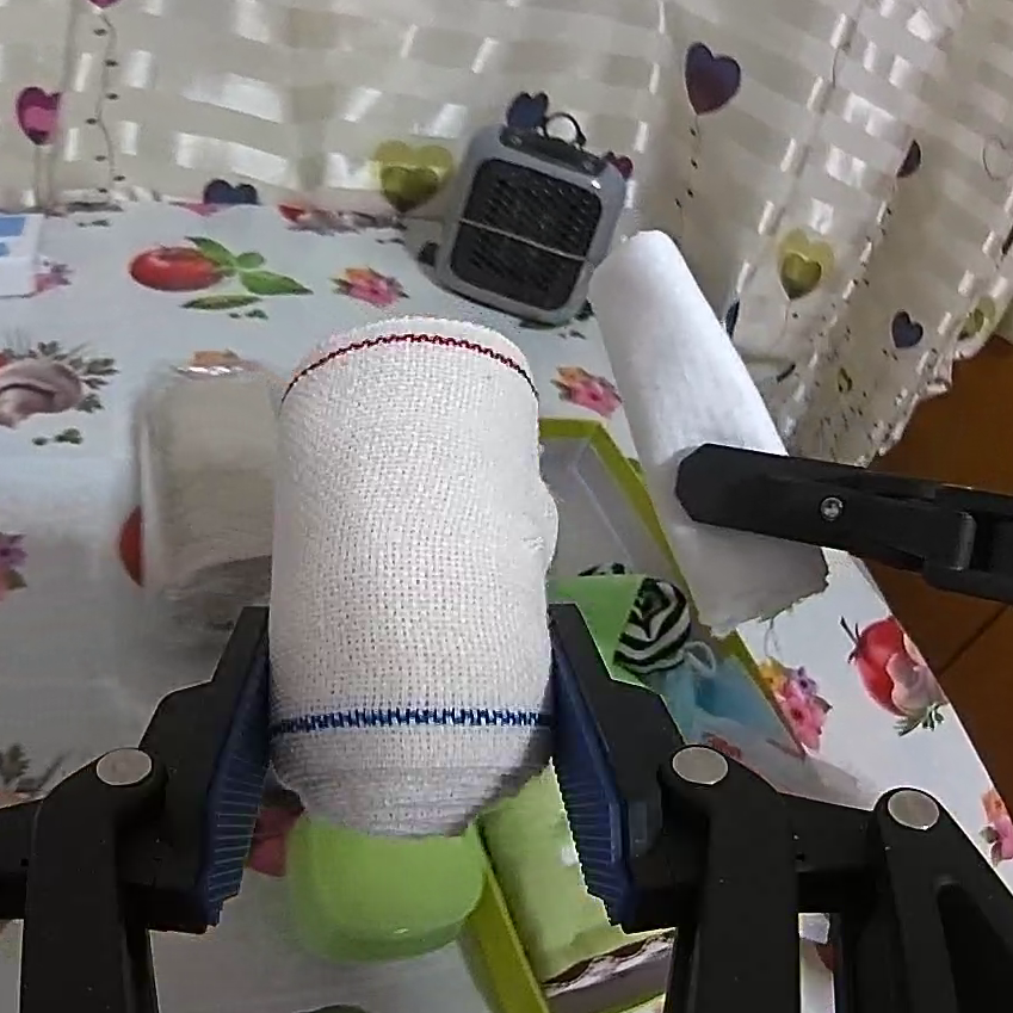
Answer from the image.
Out of the grey fan heater and the white gauze roll seen at (415, 517), the one further from the camera is the grey fan heater.
To grasp the white gauze roll seen at (415, 517), the gripper must open about 0.041 meters.
